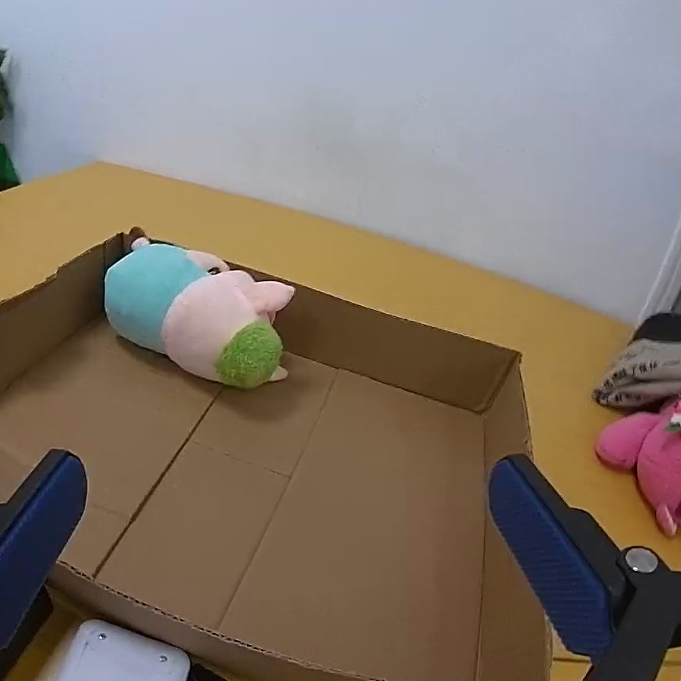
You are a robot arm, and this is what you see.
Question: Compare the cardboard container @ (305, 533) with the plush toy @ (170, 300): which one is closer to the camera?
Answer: the cardboard container

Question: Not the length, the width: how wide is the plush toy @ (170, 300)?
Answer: 4.3 in

